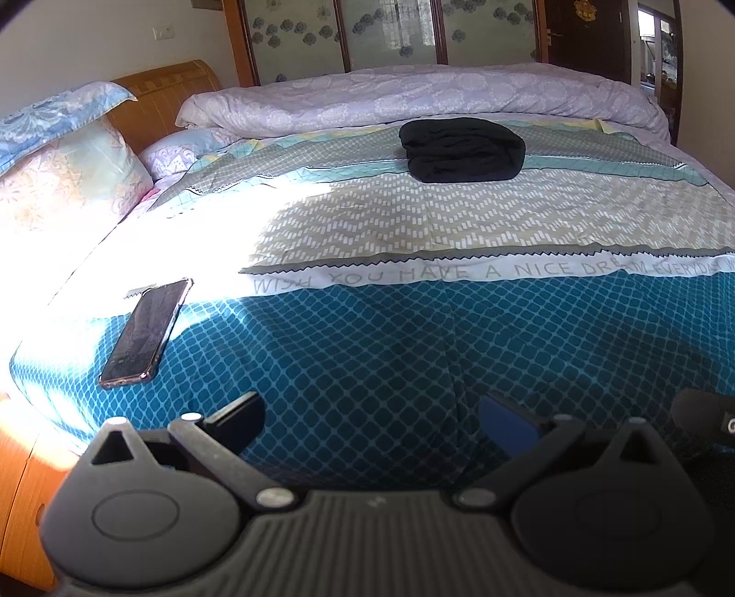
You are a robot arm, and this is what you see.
Depth reading at the point at (164,442)? Reply in plain English. -> Depth: 8.0 cm.
What is the depth value of the bedspread seen at (414,331)? Reply in plain English. Write 'N/A' for anything that's not in the picture. -> 26.5 cm, roughly.
In three-dimensional space, how far apart are the point at (231,194) and the wooden headboard seen at (161,101)? Reply in plain English. Write 'N/A' for anything that's not in the picture. -> About 106.3 cm, straight-line.
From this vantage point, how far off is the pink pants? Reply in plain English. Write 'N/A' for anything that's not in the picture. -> N/A
